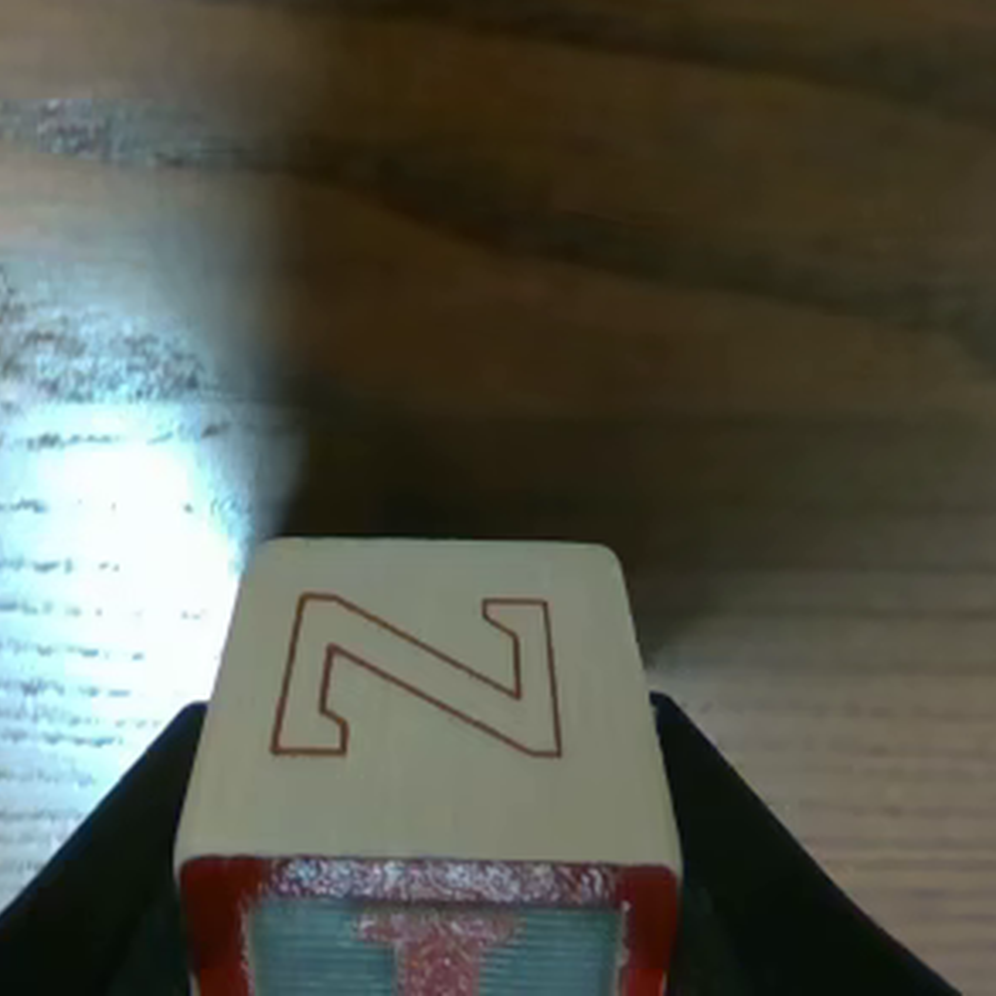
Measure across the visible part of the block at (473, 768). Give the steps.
True size ~ 3.0 cm
Endpoints: (195, 768), (661, 768)
Apparent size = 661 - 195 = 466 px
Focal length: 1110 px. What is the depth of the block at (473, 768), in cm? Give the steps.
Distance = focal length * true size / apparent size = 1110 * 3.0 / 466 = 7.1 cm
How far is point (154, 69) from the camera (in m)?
0.088
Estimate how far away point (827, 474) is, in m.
0.098
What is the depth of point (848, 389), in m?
0.095
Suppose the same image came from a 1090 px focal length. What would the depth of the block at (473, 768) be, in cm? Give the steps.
Distance = focal length * true size / apparent size = 1090 * 3.0 / 466 = 7.0 cm
